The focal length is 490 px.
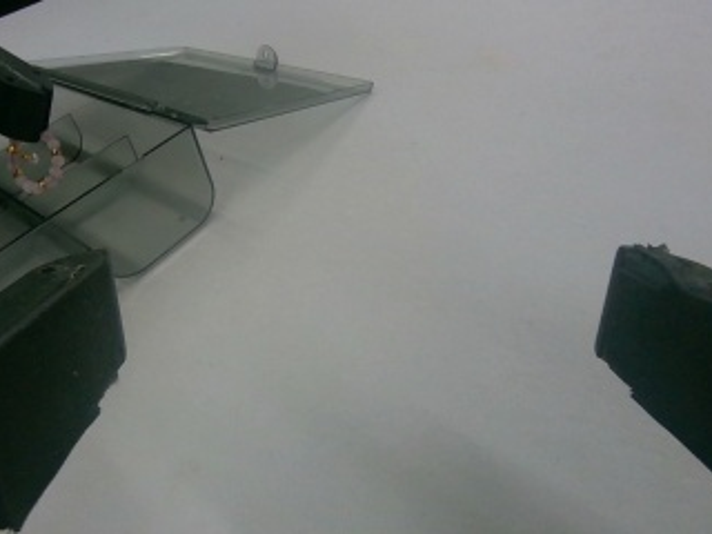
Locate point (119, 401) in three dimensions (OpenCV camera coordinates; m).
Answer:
(-0.079, 0.045, 0.155)

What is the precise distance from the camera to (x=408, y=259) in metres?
0.187

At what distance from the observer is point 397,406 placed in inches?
5.70

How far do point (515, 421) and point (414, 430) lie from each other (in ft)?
0.091

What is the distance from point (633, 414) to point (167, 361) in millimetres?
144

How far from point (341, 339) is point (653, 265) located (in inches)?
4.03

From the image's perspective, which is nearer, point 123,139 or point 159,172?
point 159,172

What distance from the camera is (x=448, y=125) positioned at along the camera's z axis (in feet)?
0.823

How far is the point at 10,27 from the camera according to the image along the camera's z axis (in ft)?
1.591

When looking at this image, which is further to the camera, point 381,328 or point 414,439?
point 381,328

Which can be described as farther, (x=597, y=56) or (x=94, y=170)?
(x=597, y=56)

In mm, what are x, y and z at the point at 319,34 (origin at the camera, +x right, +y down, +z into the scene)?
(-28, -175, 361)

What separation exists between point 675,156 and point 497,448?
0.515ft

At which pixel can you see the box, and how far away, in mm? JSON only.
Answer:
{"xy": [152, 190], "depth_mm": 185}

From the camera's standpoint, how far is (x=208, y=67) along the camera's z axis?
33.9 centimetres

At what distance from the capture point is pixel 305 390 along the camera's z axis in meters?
0.151

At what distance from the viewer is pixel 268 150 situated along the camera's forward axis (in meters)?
0.254

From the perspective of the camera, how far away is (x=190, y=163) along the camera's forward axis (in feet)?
0.639
